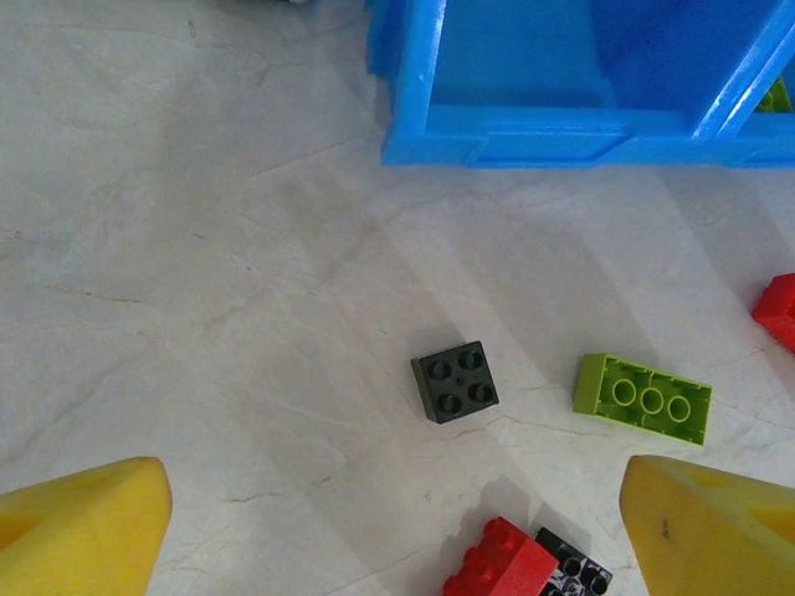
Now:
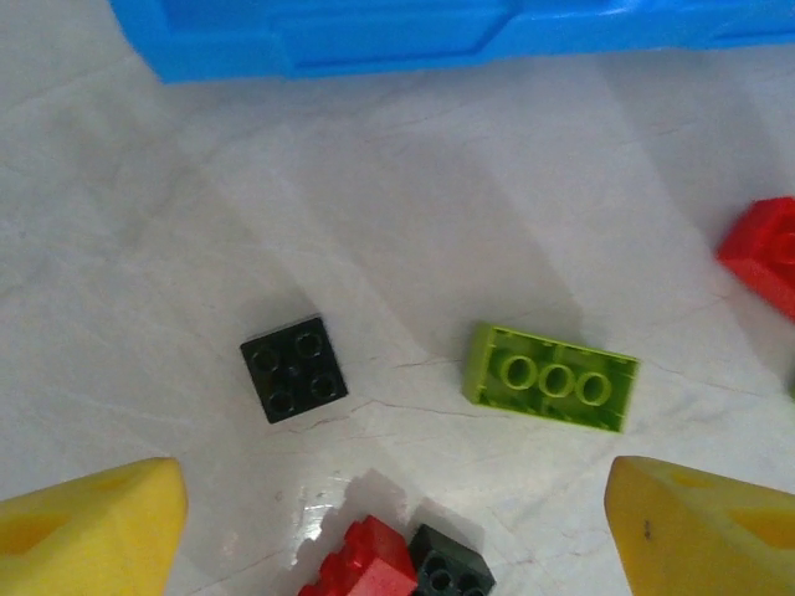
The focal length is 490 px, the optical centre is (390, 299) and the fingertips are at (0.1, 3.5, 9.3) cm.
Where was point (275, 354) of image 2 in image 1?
[449, 366]
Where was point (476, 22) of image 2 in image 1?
[602, 140]
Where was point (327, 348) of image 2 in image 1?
[485, 364]
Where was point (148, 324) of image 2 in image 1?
[335, 343]
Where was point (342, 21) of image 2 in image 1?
[526, 133]
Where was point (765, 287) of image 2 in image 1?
[792, 341]
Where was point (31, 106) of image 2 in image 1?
[266, 175]
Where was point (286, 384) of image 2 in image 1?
[455, 391]
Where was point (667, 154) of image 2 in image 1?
[710, 239]
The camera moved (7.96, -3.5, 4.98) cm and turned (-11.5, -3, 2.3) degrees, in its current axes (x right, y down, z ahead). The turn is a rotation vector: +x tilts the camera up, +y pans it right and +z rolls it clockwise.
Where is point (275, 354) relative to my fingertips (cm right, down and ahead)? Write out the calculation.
Same point in image 1: (449, 366)
Lens distortion: small
With the camera's turn undone = (449, 366) rotated by (11.5, 3, -2.3) degrees = (475, 264)
Disparity in x = 475 - 275 = 200 px
Pixels from centre = 475 - 390 = 85 px
Depth = (focal length · move right - pixels from centre · move ahead) / disparity = (490 · 7.96 - 85 · 4.98) / 200 = (3900.4 - 423.3) / 200 = 3477.1 / 200 = 17.4 cm
Right of the camera = (x - centre x) · depth / focal length = (275 - 390) · 17.4 / 490 = -4.1 cm
Down from the camera = (y - centre y) · depth / focal length = (354 - 299) · 17.4 / 490 = 2.0 cm
From the fingertips = (right, down, depth) - fingertips = (-4.1, 2.0, 17.4) - (0.1, 3.5, 9.3) = (-4.2, -1.5, 8.1) cm
If I closed now, would that point be between the fingertips? no
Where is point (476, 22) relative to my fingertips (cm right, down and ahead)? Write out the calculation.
Same point in image 1: (602, 140)
Lens distortion: small
With the camera's turn undone = (602, 140) rotated by (11.5, 3, -2.3) degrees = (646, 6)
Disparity in x = 646 - 476 = 170 px
Pixels from centre = 646 - 390 = 256 px
Depth = (focal length · move right - pixels from centre · move ahead) / disparity = (490 · 7.96 - 256 · 4.98) / 170 = (3900.4 - 1274.88) / 170 = 2625.52 / 170 = 15.4 cm
Right of the camera ≈ 2.8 cm
Down from the camera ≈ -8.8 cm
From the fingertips = (right, down, depth) - fingertips = (2.8, -8.8, 15.4) - (0.1, 3.5, 9.3) = (2.7, -12.3, 6.1) cm
If I closed now, would that point be between the fingertips? no
